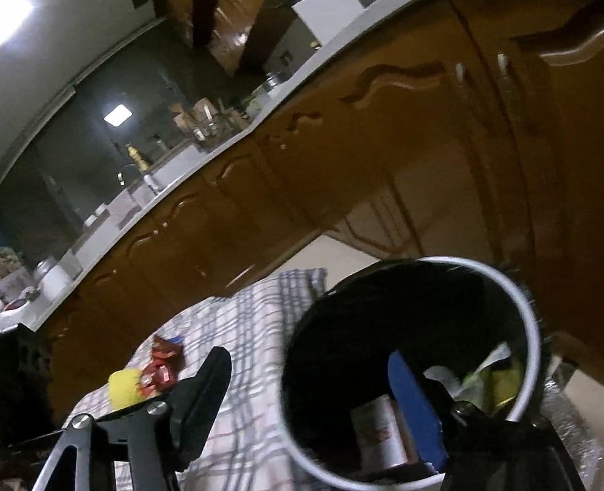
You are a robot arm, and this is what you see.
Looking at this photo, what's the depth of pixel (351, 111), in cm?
The depth is 61 centimeters.
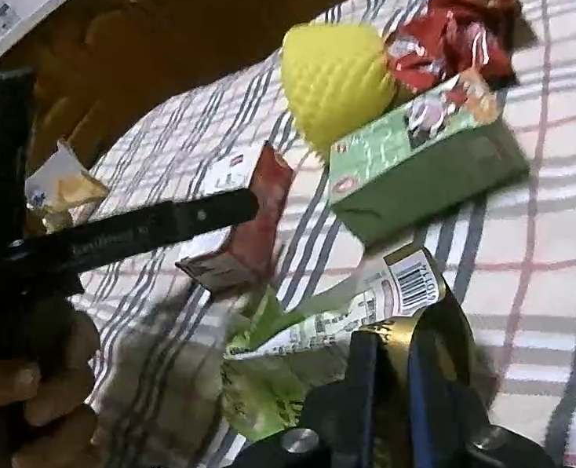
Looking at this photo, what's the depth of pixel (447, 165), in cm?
The depth is 20 centimeters.
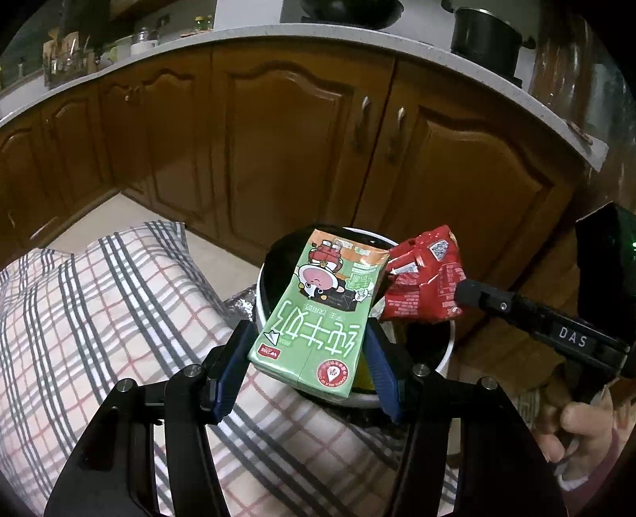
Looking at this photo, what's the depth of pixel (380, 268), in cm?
The depth is 13 centimeters.
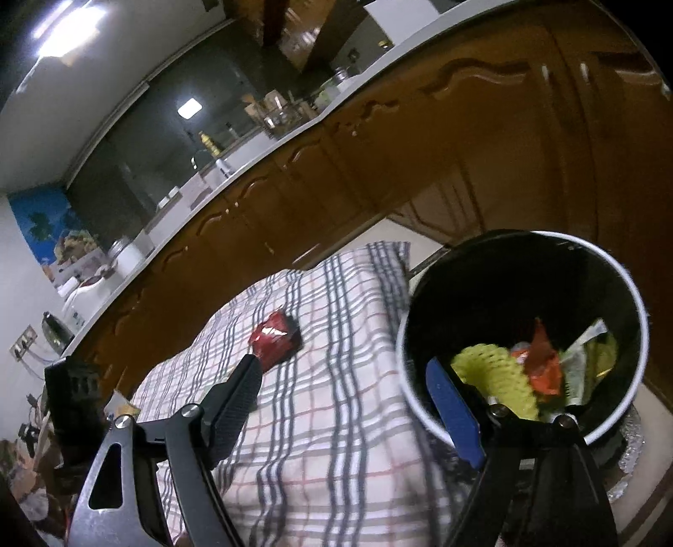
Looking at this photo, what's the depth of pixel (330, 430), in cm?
The depth is 20 centimeters.
